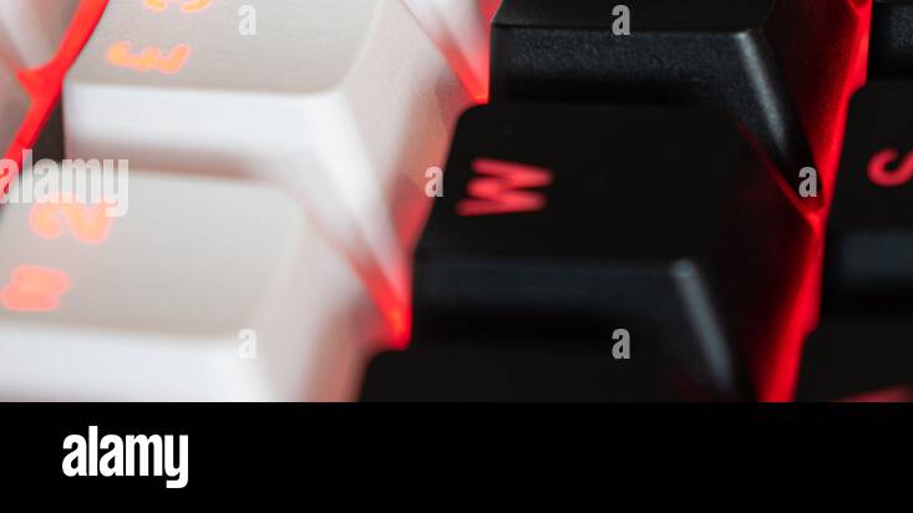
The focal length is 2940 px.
Input: I'm curious how long the black keycap @ 610,237 is. (in centimeters)
Output: Approx. 1.7 centimeters
Input: Looking at this photo, what's the depth of the black keycap @ 610,237? (in centimeters)
Output: Approx. 13.2 centimeters
